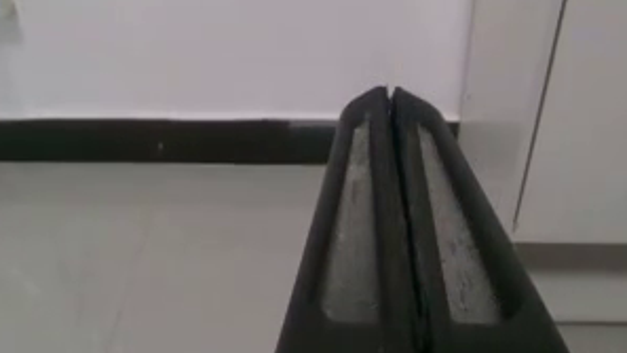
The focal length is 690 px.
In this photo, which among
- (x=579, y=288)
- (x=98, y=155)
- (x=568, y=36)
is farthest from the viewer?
(x=98, y=155)

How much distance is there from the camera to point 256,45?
2.312 ft

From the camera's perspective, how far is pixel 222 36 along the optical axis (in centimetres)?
69.8

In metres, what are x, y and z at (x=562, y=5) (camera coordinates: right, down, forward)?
(0.155, -0.107, 0.419)

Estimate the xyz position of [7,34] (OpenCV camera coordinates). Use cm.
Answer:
(-31.4, -14.5, 70.1)

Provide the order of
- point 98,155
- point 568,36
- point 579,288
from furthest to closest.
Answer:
point 98,155 → point 579,288 → point 568,36

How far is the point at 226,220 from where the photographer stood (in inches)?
29.07

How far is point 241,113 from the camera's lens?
0.76 meters

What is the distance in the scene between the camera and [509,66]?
521mm

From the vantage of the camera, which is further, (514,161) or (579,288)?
(579,288)

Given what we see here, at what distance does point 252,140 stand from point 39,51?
0.24m

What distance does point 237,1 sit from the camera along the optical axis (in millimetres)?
672

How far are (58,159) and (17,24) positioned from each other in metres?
0.17

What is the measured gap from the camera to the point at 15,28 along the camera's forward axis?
2.289ft

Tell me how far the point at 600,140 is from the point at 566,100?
49 mm

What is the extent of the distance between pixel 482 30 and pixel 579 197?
7.47 inches

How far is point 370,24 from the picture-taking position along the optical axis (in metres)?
0.69

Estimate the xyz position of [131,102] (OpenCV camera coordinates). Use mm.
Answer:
(-199, -81, 752)

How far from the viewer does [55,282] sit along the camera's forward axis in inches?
27.19

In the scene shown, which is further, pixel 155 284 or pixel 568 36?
pixel 155 284

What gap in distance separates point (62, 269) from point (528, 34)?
50.2 centimetres

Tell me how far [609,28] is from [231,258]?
42.8 cm
